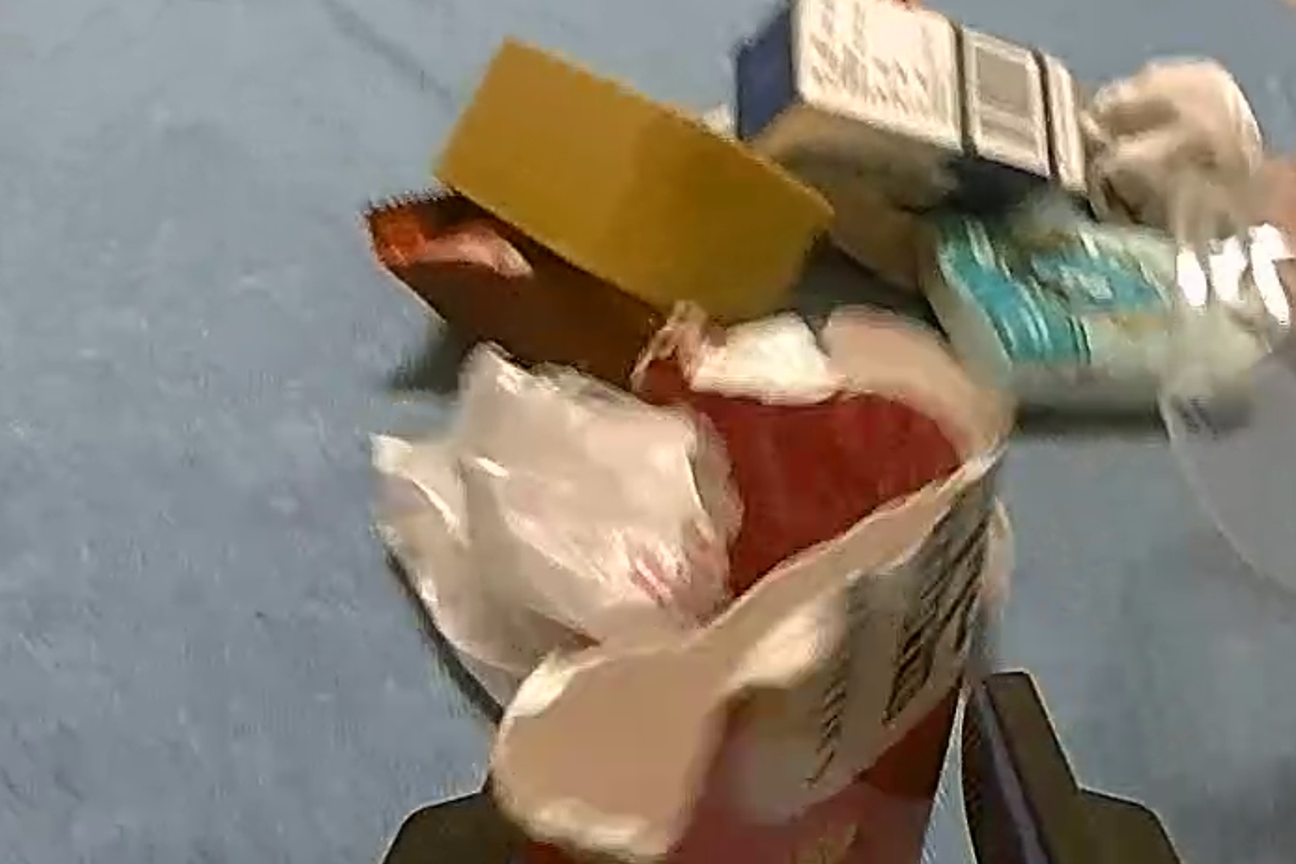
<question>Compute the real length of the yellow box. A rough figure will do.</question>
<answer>about 7 centimetres</answer>
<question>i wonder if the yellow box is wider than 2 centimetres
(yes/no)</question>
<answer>yes</answer>
